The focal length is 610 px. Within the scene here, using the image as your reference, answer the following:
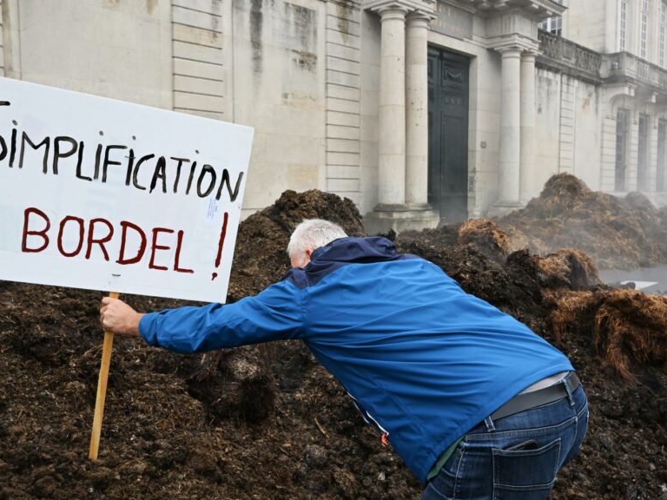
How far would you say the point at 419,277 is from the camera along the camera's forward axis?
2249mm

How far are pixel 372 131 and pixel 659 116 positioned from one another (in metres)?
21.6

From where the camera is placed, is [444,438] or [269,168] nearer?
[444,438]

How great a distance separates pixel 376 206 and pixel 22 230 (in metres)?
11.2

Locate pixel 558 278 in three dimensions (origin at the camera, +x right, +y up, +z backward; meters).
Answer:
(2.28, -0.29, -6.14)

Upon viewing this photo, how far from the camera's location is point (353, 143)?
1336 centimetres

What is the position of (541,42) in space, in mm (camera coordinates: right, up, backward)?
(6764, 6736, -19707)

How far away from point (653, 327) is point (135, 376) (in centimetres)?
395

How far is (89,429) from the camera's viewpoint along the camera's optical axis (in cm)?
304

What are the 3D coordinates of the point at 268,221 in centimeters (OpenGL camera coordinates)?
(-64, 28, -612)

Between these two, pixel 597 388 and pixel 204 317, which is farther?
pixel 597 388

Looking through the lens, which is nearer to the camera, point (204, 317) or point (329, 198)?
point (204, 317)

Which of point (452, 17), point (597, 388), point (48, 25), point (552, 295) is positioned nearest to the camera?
point (597, 388)

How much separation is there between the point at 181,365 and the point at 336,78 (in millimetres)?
10059

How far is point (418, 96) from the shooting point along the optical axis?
1366 cm

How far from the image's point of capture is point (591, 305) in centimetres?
521

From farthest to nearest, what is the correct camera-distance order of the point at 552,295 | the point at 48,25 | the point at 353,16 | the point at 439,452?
the point at 353,16, the point at 48,25, the point at 552,295, the point at 439,452

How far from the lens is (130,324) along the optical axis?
2433mm

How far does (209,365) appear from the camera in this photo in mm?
3666

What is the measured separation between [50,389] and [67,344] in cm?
39

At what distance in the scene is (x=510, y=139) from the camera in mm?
17782

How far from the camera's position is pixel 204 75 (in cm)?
1047

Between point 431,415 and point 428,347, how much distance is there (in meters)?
0.22
